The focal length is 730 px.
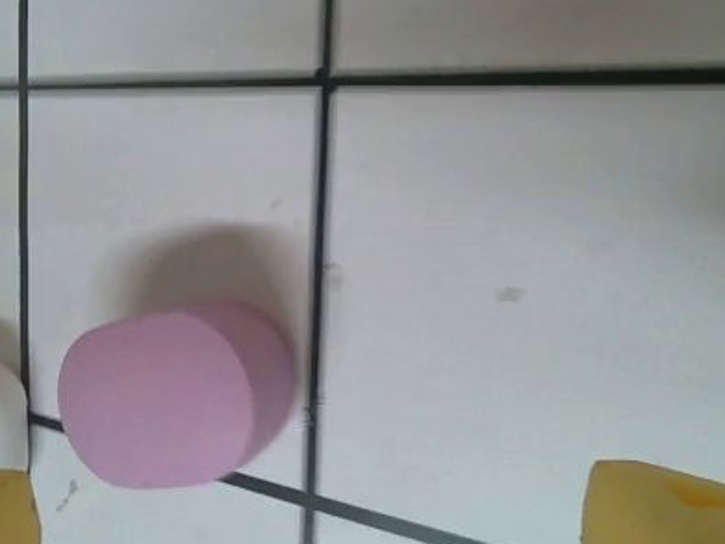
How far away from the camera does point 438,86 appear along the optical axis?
0.155 metres

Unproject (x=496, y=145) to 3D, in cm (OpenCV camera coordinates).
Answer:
(2.7, -2.6, 15.1)

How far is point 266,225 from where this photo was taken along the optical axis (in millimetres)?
176

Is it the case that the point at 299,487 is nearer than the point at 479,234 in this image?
No

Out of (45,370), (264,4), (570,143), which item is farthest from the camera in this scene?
(45,370)

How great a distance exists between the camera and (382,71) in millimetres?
159

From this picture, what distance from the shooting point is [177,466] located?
0.167 m

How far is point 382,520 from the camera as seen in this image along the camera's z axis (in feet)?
0.567

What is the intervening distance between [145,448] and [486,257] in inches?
3.51

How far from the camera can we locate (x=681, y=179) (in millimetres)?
139

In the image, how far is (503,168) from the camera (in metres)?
0.151

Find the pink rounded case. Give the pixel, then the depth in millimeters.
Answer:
[177,394], 162 millimeters

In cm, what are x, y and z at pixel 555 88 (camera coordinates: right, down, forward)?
(3.7, -3.6, 14.5)

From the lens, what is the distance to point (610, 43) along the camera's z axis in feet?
0.460

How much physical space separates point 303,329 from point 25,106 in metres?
0.109

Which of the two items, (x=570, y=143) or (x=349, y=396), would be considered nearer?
(x=570, y=143)

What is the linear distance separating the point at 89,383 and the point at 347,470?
65mm

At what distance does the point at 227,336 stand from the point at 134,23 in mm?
89
